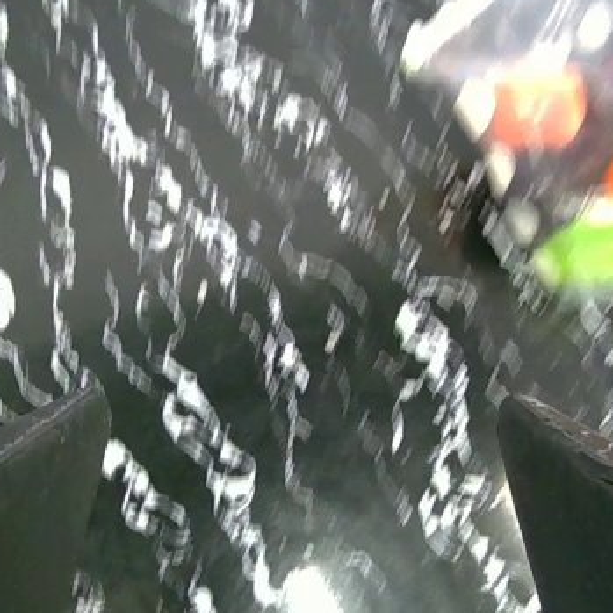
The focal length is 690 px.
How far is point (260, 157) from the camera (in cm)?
50.6
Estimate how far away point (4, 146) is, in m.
0.471
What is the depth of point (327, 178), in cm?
50.8
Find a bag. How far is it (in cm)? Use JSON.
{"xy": [573, 71], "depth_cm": 49.3}
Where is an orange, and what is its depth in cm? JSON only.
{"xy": [541, 106], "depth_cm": 47.1}
